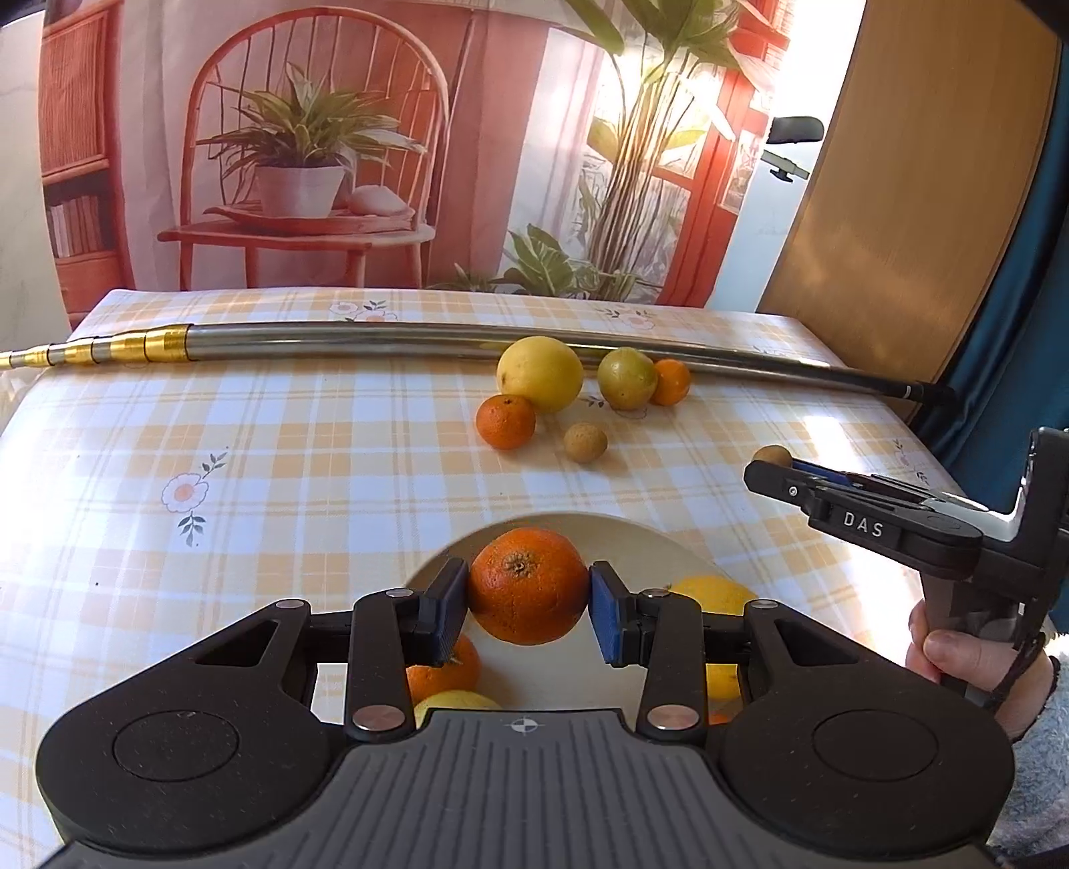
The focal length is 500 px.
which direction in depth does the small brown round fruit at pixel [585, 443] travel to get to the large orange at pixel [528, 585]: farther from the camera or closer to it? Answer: closer
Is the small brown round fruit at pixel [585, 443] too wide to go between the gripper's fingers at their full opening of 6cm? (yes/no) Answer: no
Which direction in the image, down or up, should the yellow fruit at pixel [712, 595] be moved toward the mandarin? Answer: up
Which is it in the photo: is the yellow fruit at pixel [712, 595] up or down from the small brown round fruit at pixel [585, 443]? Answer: down
